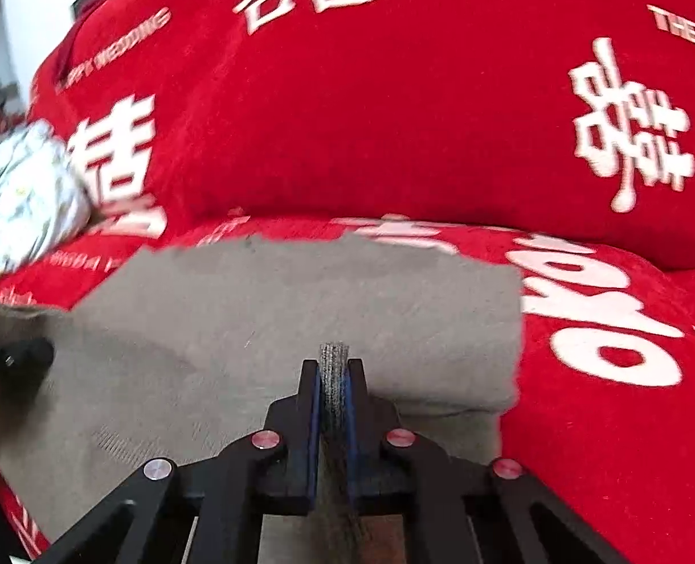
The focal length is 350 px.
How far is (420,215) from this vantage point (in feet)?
1.420

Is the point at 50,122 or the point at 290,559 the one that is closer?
the point at 290,559

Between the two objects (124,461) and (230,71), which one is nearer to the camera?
(124,461)

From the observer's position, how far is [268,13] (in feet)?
1.228

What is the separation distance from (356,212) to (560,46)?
347mm

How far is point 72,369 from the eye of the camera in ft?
0.627

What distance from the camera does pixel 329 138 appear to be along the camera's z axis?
1.315 feet

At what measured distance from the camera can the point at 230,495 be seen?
0.060 m

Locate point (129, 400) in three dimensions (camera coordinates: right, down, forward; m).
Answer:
(-0.141, 0.078, 0.187)

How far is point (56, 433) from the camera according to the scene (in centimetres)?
15.9

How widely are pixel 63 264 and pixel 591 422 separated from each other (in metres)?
0.744

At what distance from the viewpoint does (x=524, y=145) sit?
1.074 feet

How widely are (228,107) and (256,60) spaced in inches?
3.15

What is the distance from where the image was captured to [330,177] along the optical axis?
16.86 inches

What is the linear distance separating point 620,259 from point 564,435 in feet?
0.918

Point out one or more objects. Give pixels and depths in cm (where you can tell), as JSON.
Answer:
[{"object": "garment", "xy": [281, 304], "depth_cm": 28.0}, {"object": "crumpled pale floral cloth", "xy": [8, 213]}]

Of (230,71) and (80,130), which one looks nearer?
(230,71)

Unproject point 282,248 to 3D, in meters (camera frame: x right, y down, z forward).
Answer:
(-0.072, -0.037, 0.387)
